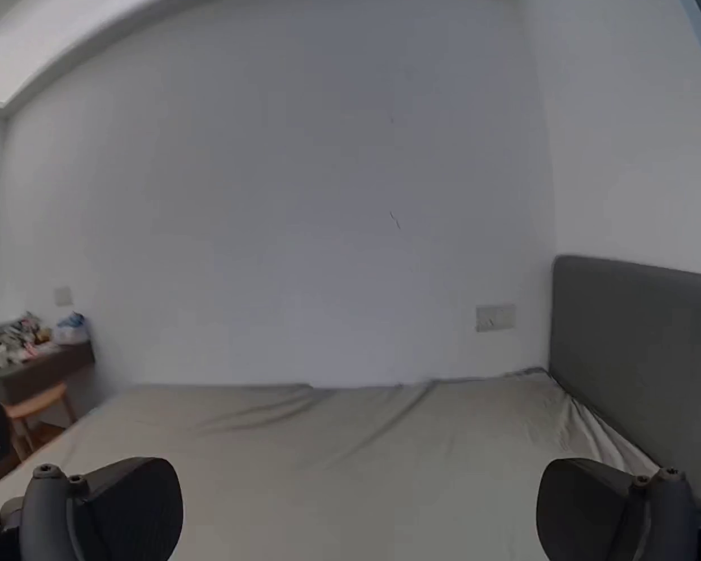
Q: Report the depth value at pixel [505, 199].
A: Approximately 1.100 m.
Q: what is distance of pixel [464, 100] to the camera
A: 1.044 m or so.
Q: Guess how far pixel [305, 141] is from the lens.
A: About 1.122 m from the camera.
